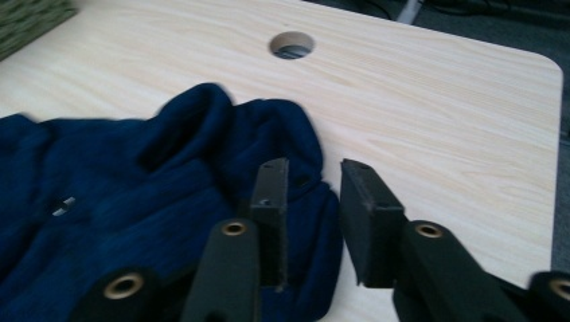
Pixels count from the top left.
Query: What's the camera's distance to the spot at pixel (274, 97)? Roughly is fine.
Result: 28 cm
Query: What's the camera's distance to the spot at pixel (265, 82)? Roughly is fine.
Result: 29 cm
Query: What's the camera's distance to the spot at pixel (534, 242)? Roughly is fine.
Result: 19 cm
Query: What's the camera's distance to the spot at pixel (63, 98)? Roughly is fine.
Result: 29 cm
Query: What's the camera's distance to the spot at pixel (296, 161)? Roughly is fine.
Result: 23 cm
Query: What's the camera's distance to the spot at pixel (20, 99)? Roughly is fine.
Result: 30 cm
